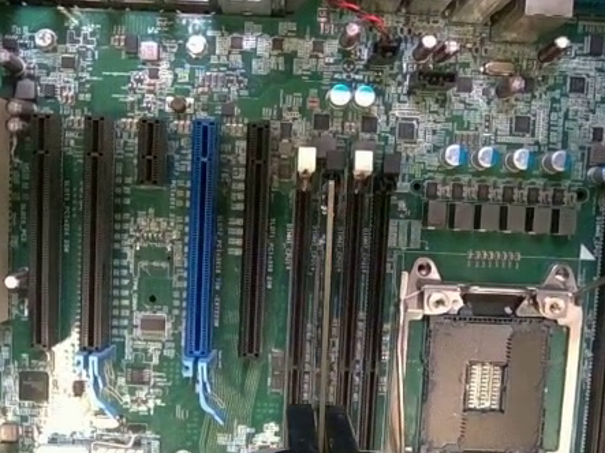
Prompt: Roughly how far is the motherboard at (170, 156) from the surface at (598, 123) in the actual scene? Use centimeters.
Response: 16.9 centimeters

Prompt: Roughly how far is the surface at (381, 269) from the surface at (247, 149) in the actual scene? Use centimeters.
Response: 6.9 centimeters

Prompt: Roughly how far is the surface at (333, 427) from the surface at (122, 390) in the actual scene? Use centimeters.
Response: 11.4 centimeters

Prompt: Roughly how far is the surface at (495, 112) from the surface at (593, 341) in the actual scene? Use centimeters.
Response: 10.1 centimeters

